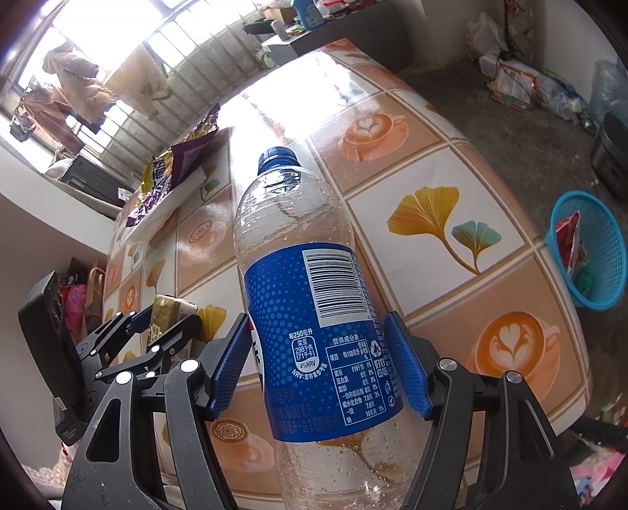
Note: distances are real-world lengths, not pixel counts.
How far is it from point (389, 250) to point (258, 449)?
17.0 centimetres

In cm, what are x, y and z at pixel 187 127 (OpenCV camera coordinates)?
(-131.3, -127.1, 182.5)

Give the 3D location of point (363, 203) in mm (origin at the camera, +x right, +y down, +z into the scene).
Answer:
(29, -38, 165)

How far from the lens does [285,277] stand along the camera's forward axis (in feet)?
0.313

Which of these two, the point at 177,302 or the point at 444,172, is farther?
the point at 177,302

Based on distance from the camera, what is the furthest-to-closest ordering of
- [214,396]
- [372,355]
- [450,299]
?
[450,299], [372,355], [214,396]

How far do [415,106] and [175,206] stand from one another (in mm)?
307

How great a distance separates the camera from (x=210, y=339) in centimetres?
18.2

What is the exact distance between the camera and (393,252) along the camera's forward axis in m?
0.144

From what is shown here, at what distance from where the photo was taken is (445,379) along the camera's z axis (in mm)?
65

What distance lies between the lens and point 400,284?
0.135 metres

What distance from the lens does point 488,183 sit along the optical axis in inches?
5.12

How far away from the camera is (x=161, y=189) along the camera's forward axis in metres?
0.330

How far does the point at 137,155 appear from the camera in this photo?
1.740 metres

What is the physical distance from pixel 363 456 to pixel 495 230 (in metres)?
0.157

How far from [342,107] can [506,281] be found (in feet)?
0.713

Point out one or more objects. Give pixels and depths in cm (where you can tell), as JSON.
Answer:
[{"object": "blue trash basket", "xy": [593, 251]}, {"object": "empty Pepsi bottle", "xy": [310, 298], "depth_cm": 9.1}, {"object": "gold packet", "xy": [169, 314], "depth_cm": 16.8}]

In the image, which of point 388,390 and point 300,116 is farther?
point 300,116
